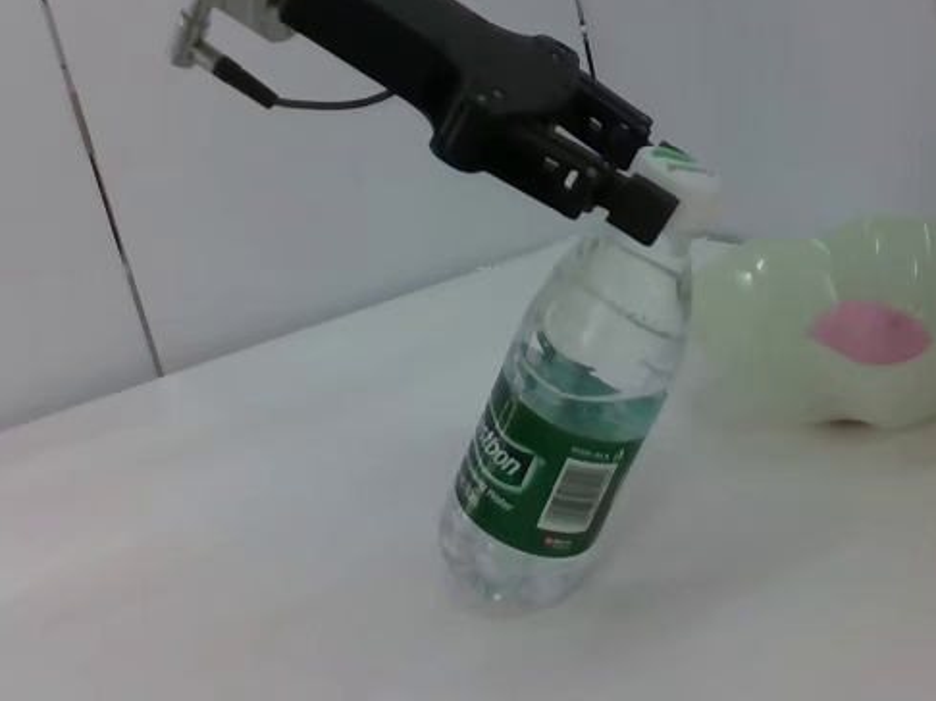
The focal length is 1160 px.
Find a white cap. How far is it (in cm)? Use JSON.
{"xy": [673, 170], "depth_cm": 40.6}
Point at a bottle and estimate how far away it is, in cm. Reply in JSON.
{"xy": [596, 355], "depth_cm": 40.7}
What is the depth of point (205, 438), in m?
0.712
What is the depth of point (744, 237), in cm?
90.9
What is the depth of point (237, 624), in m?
0.481
